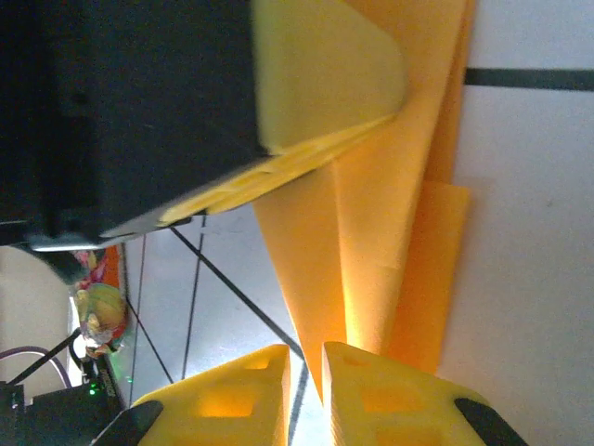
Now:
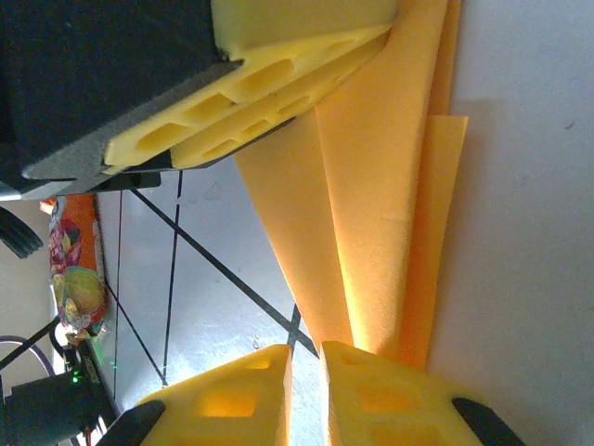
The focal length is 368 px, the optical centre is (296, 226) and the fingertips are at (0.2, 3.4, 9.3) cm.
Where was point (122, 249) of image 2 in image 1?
[144, 271]
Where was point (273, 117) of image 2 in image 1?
[296, 173]
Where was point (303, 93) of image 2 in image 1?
[322, 155]
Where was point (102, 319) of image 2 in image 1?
[122, 335]
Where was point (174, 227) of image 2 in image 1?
[198, 254]
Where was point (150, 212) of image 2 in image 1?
[175, 238]
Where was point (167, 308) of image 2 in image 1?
[187, 329]
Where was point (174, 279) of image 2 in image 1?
[195, 301]
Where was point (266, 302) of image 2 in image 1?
[283, 332]
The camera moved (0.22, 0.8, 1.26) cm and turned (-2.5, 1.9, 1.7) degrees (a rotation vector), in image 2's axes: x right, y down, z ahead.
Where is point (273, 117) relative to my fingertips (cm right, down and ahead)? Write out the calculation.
Match in image 1: (296, 173)
Lens distortion: small
Without the rotation = (296, 173) rotated by (2.5, -1.9, -1.7) degrees = (282, 157)
Disparity in y = 157 - 117 = 40 px
Pixels from centre = 157 - 226 = -69 px
Depth = (focal length × move down - pixels from centre × move ahead) / disparity = (368 × 0.8 - (-69) × 1.26) / 40 = (294.4 - (-86.94)) / 40 = 381.34 / 40 = 9.5 cm
Right of the camera = (x - centre x) × depth / focal length = (273 - 296) × 9.5 / 368 = -0.6 cm
Down from the camera = (y - centre y) × depth / focal length = (117 - 226) × 9.5 / 368 = -2.8 cm
Offset = (right, down, depth) - fingertips = (-0.6, -2.8, 9.5) - (0.2, 3.4, 9.3) = (-0.8, -6.2, 0.2) cm
Between the fingers? no
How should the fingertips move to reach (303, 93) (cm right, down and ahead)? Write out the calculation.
Match in image 1: (322, 155)
Lens distortion: small
Without the rotation = (322, 155) rotated by (2.5, -1.9, -1.7) degrees = (308, 138)
Disparity in y = 138 - 93 = 45 px
Pixels from centre = 138 - 226 = -88 px
Depth = (focal length × move down - pixels from centre × move ahead) / disparity = (368 × 0.8 - (-88) × 1.26) / 45 = (294.4 - (-110.88)) / 45 = 405.28 / 45 = 9.0 cm
Right of the camera = (x - centre x) × depth / focal length = (303 - 296) × 9.0 / 368 = 0.2 cm
Down from the camera = (y - centre y) × depth / focal length = (93 - 226) × 9.0 / 368 = -3.3 cm
Offset = (right, down, depth) - fingertips = (0.2, -3.3, 9.0) - (0.2, 3.4, 9.3) = (0.0, -6.7, -0.3) cm
Between the fingers? no
